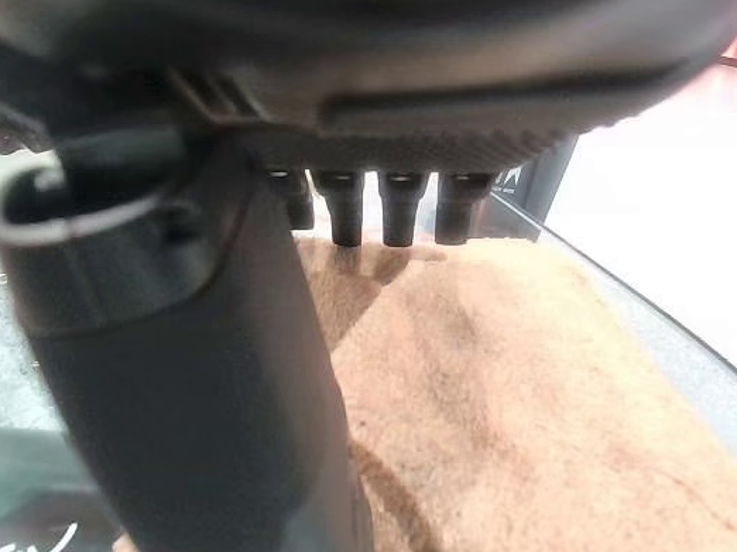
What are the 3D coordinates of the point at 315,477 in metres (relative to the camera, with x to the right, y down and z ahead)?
(-0.009, 0.032, 0.068)

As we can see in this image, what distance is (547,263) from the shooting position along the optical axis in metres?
0.211

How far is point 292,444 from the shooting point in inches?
2.47

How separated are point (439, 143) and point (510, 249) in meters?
0.158

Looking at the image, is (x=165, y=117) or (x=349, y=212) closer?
(x=165, y=117)

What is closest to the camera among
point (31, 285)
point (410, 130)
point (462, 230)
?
point (31, 285)

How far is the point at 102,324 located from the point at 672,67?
0.237 ft

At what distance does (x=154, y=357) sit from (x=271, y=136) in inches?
1.30

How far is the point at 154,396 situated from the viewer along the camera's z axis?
0.050 m

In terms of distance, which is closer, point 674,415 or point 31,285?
point 31,285

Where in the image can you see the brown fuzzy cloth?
[510,431]

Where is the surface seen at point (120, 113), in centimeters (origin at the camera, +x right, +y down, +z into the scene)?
(-2.7, -1.8, 4.7)

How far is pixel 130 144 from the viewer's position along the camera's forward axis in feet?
0.155

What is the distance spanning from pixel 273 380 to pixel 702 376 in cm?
21.6

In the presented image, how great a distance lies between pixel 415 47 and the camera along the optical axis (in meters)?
0.048

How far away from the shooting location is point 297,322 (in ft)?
0.208

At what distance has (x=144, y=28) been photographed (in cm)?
4.4

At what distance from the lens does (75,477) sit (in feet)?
0.465
